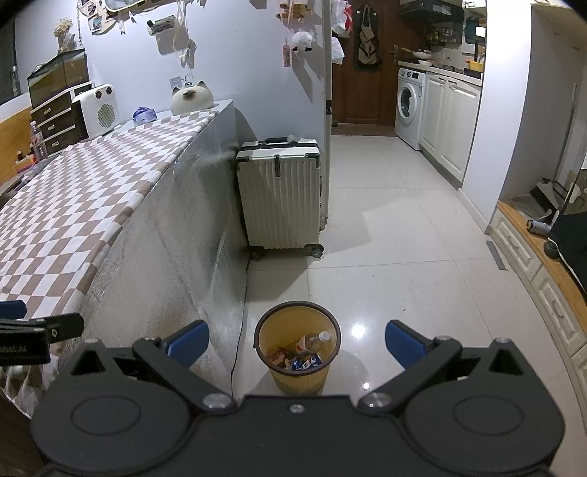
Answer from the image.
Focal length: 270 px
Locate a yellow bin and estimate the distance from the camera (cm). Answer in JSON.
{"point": [297, 374], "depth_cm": 68}
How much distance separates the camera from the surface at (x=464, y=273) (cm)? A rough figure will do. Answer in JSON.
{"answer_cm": 127}
